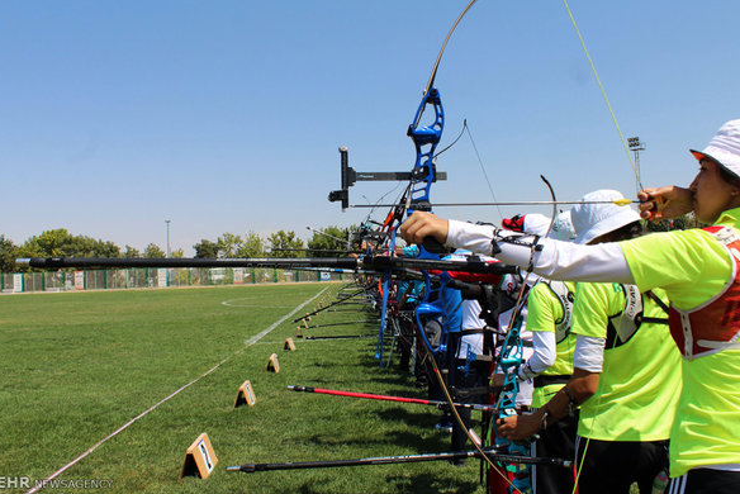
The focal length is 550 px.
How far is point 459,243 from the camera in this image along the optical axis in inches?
69.6

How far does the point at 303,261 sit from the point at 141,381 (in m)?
7.89

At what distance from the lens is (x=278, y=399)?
7.76 m

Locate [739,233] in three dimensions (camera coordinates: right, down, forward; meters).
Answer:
(1.07, -0.04, 1.60)

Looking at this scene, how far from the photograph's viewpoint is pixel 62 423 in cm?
663

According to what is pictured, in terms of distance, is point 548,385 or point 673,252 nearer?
point 673,252

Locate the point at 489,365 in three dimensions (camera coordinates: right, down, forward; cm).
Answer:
(117, 116, 535)

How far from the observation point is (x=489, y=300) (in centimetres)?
490

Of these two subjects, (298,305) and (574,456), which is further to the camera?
(298,305)

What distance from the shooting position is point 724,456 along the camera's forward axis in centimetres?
161

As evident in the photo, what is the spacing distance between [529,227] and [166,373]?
7716 mm

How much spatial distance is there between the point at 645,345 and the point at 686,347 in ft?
2.71

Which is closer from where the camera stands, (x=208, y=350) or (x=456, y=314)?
(x=456, y=314)

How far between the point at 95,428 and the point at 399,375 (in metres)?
4.86

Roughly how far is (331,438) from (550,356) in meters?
3.57

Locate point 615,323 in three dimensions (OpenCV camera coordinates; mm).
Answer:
(1126, 353, 2523)

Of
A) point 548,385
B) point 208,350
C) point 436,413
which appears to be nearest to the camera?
point 548,385

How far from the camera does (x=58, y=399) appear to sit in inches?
312

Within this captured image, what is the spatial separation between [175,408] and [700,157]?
23.2 feet

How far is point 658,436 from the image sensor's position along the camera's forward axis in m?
2.50

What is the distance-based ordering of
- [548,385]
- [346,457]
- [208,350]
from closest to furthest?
[548,385]
[346,457]
[208,350]

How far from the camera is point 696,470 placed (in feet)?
5.46

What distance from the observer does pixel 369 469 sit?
17.1 feet
